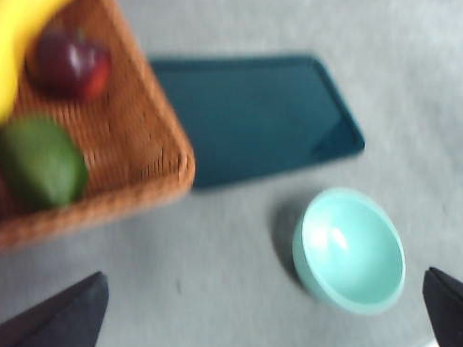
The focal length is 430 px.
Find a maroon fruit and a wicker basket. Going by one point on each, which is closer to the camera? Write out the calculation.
Maroon fruit: pixel (71, 65), depth ≈ 34.2 cm
Wicker basket: pixel (139, 133), depth ≈ 37.8 cm
Comparison: 34.2 < 37.8
Closer to the camera: maroon fruit
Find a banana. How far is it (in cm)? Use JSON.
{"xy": [16, 32], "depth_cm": 35.0}
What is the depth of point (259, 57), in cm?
54.9
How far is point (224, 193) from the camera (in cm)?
43.6
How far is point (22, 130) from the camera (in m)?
0.308
